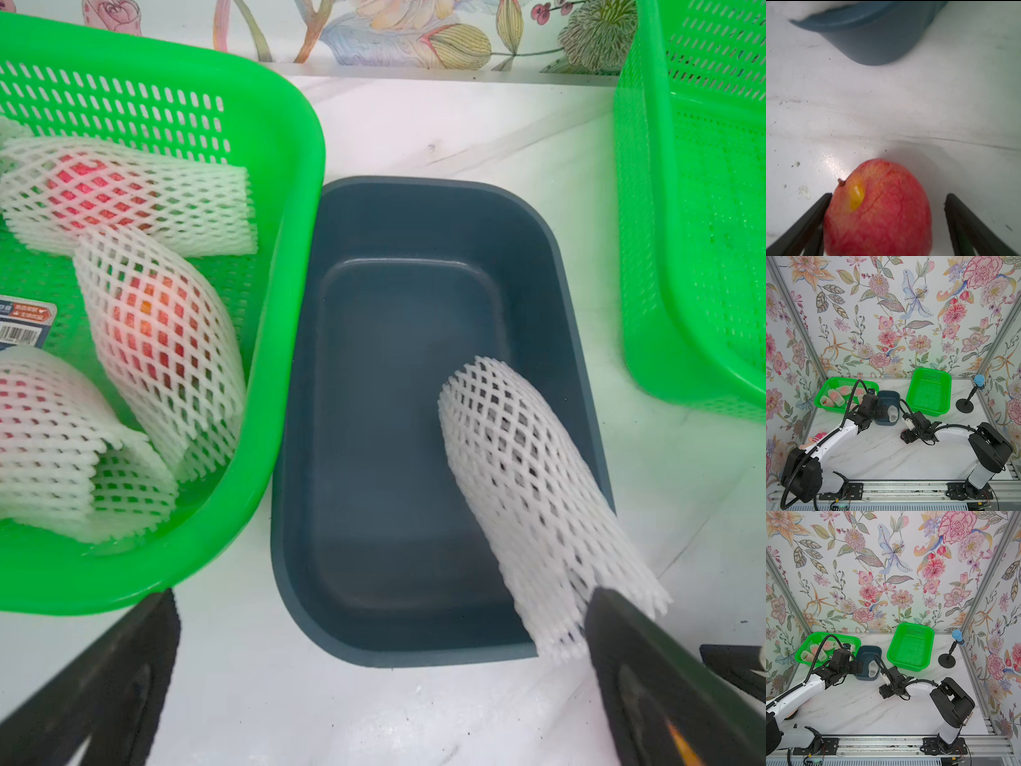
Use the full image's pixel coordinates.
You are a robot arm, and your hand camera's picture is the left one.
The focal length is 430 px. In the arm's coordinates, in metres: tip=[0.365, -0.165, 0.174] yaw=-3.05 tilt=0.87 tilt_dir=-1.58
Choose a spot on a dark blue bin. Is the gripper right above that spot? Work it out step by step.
Dark blue bin: pixel (441, 190)
Spot straight below the gripper: (351, 586)
Gap right in the picture ≈ 0.046 m
Gap up in the picture ≈ 0.209 m
Picture right, in the arm's axes = (cos(yaw), sin(yaw)) = (cos(-3.05), sin(-3.05)) = (-0.996, -0.091)
Picture up, in the arm's axes = (-sin(yaw), cos(yaw)) = (0.091, -0.996)
Move = gap right × picture right + gap up × picture up = 0.046 × (-0.996, -0.091) + 0.209 × (0.091, -0.996) = (-0.027, -0.212) m
Target = tip + move = (0.365, -0.165) + (-0.027, -0.212) = (0.338, -0.377) m
Length of the move = √((-0.027)² + (-0.212)²) = 0.214 m
Lined up (within 0.02 m)? 0.214 ≥ 0.02, so no
